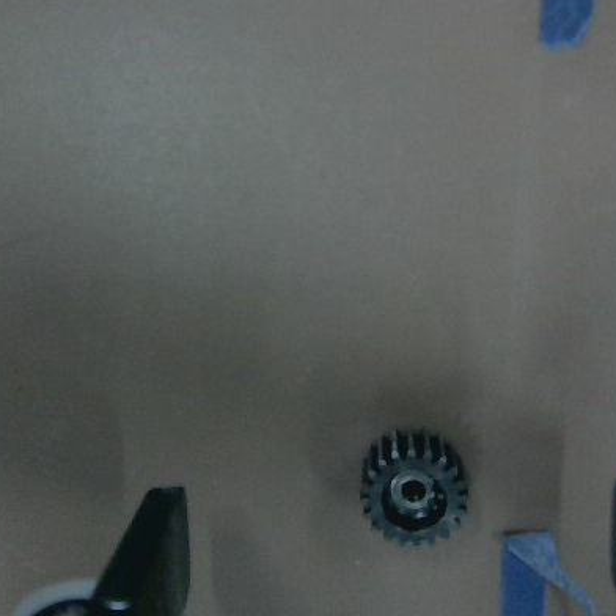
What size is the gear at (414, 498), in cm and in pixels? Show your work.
Physical size ≈ 2.3 cm
Opposite edges: (414, 431), (414, 544)
Size in the image = 544 - 431 = 113 px
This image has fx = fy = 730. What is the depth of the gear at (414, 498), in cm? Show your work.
Distance from the camera = focal length · physical size / size in the image = 730 · 2.3 / 113 = 14.9 cm
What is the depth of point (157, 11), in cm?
14.2
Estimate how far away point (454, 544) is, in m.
0.160
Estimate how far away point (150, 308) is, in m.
0.153
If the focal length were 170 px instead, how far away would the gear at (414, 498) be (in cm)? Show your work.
Distance from the camera = focal length · physical size / size in the image = 170 · 2.3 / 113 = 3.5 cm
